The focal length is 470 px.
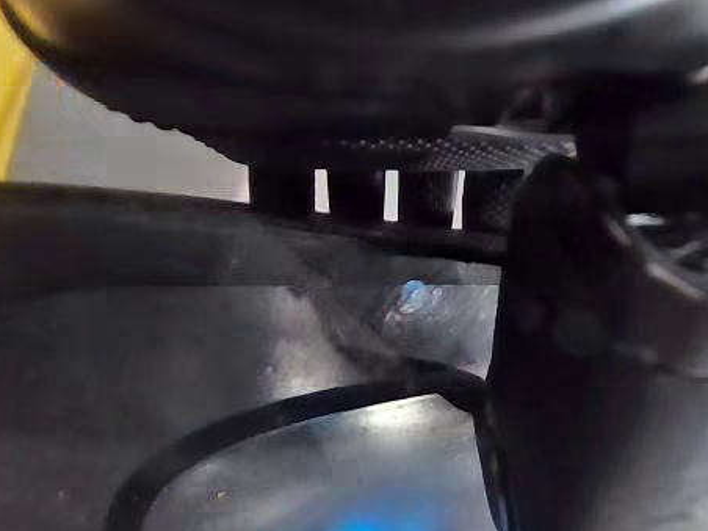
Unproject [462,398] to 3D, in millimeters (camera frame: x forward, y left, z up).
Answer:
(98, -23, -29)

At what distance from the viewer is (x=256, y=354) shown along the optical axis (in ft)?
0.287

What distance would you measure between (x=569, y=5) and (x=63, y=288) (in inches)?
3.01

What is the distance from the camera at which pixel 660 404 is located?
0.173ft

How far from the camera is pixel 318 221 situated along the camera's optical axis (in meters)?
0.088

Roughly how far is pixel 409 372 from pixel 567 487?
37 millimetres

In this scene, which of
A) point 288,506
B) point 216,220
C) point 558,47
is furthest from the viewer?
point 288,506

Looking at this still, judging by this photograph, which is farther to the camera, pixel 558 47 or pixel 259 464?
pixel 259 464

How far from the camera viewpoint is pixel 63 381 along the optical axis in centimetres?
7.9

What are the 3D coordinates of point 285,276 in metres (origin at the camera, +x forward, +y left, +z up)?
(0.085, 0.012, -0.003)

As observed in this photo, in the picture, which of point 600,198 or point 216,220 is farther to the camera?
point 216,220

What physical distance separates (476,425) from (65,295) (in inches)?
3.01

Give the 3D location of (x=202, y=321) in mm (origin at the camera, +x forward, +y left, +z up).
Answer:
(83, 26, -10)

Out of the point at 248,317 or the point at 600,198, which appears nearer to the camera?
the point at 600,198

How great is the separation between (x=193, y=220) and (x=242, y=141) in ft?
0.057

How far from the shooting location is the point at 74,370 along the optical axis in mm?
79

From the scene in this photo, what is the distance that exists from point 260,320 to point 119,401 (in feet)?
0.089

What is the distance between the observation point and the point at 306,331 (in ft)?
0.291

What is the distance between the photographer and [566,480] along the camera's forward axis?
0.214ft

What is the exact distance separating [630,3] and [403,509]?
0.115 metres

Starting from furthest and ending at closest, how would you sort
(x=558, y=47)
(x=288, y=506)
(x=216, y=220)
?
(x=288, y=506), (x=216, y=220), (x=558, y=47)

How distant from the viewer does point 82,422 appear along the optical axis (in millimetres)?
82

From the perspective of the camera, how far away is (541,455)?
2.65 inches
